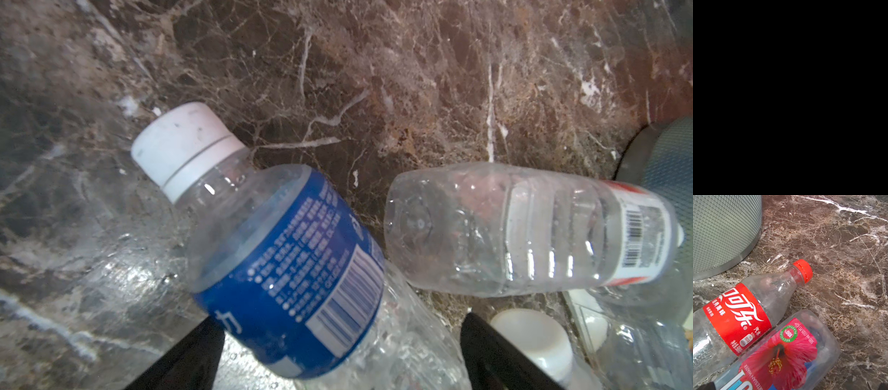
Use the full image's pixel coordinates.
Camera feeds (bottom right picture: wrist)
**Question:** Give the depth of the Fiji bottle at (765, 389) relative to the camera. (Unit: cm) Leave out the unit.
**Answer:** 12.9

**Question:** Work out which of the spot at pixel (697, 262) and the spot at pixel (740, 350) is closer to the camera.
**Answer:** spot at pixel (740, 350)

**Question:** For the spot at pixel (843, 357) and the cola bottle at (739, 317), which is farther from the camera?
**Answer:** spot at pixel (843, 357)

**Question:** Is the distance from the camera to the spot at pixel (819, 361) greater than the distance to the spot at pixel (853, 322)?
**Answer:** No

